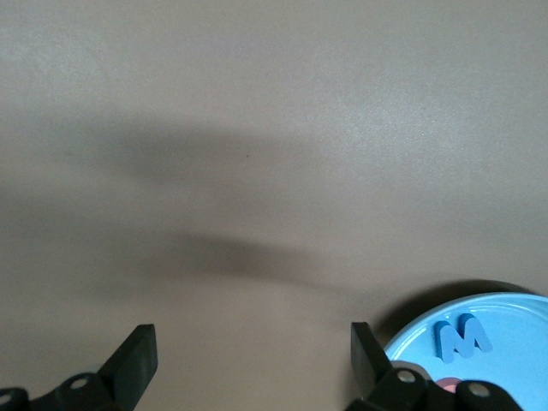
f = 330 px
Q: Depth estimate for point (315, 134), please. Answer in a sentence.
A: Point (315, 134) sits 0.227 meters from the camera.
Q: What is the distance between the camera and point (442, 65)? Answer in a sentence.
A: Point (442, 65) appears at a camera distance of 0.216 meters.
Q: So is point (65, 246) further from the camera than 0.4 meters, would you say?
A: nope
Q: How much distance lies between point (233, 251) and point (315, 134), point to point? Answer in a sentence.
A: The actual distance between point (233, 251) and point (315, 134) is close to 0.103 meters.
